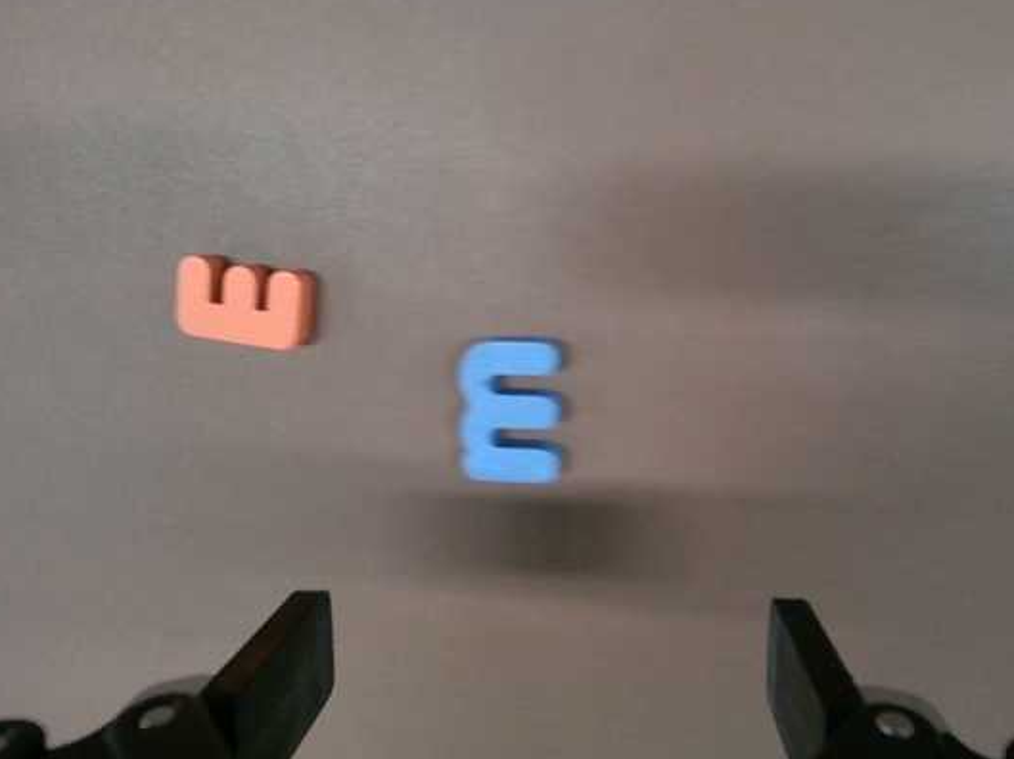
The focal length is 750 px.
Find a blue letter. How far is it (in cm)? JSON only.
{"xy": [497, 411], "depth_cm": 18.8}
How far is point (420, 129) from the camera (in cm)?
18.2
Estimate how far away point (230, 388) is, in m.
0.198
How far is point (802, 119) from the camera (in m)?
0.177
